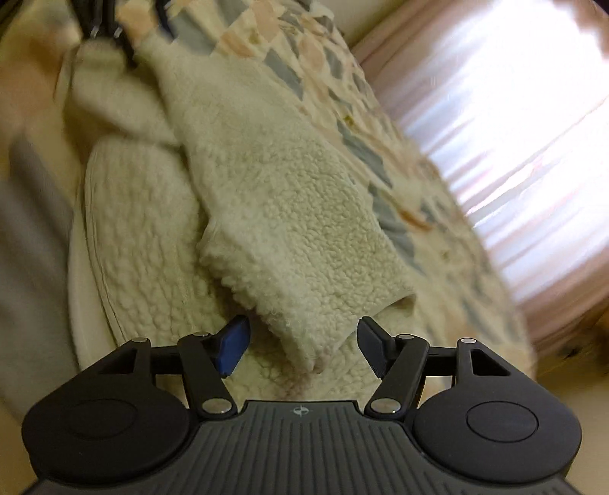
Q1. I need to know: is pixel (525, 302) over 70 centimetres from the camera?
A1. Yes

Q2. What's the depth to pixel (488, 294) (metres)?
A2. 0.805 metres

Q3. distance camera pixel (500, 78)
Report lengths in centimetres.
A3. 124.7 centimetres

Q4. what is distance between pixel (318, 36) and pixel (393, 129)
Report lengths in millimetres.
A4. 514 millimetres

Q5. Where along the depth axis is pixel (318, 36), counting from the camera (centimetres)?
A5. 91.3 centimetres

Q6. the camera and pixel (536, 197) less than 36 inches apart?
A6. No

